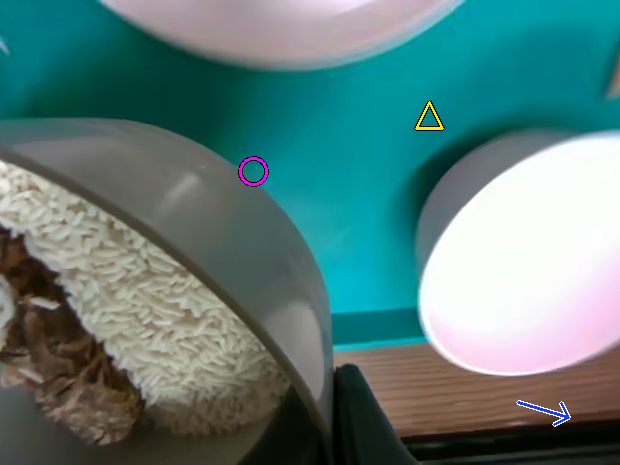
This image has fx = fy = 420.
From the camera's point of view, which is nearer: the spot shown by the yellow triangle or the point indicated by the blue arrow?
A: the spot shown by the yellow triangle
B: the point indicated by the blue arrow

A

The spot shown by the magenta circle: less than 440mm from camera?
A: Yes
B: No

A

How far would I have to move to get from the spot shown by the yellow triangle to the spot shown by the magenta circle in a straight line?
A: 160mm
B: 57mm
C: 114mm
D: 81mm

D

